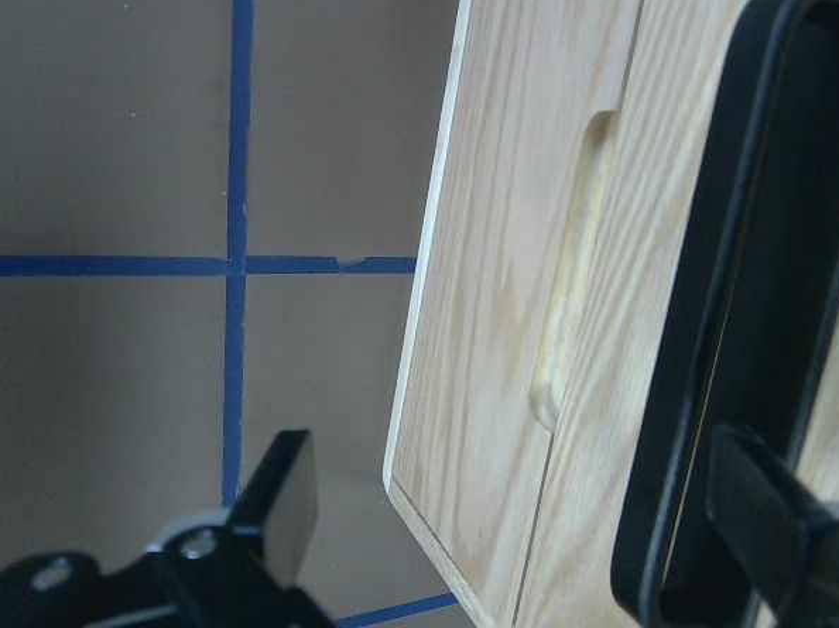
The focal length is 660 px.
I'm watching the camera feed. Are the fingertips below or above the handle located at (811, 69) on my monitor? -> below
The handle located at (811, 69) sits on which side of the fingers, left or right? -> right
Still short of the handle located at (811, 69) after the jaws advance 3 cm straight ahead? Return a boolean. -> false
